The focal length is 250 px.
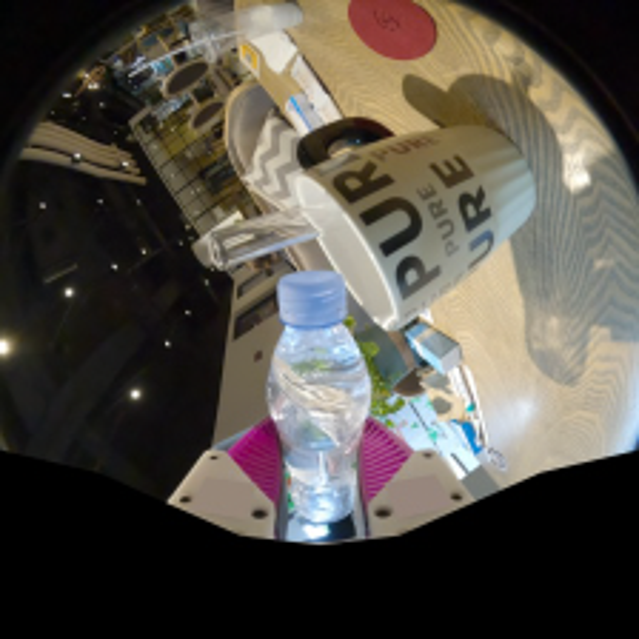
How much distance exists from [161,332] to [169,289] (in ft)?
3.763

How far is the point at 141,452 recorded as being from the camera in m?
1.855

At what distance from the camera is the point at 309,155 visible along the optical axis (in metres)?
0.126

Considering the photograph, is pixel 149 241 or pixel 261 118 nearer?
pixel 261 118

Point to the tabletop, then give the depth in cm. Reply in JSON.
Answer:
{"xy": [489, 349], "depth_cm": 25.5}

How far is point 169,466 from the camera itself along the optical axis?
77.32 inches

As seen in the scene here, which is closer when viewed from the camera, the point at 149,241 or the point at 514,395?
the point at 514,395

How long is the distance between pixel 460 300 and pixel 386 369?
0.764 feet

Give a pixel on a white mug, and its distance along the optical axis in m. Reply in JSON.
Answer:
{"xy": [429, 195], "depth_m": 0.077}

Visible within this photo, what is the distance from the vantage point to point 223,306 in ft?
16.469

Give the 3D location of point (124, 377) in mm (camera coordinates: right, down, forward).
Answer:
(-2316, 703, 2162)

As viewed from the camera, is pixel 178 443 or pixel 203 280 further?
pixel 203 280

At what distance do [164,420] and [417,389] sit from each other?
9.368 feet

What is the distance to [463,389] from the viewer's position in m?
0.385

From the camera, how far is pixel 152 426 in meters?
2.207

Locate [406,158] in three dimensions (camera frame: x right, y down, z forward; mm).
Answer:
(34, -63, 79)

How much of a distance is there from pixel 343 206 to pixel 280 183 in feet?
3.647

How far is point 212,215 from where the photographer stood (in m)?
5.213

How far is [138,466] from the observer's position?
1703 mm

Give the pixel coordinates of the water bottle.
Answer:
(315, 400)
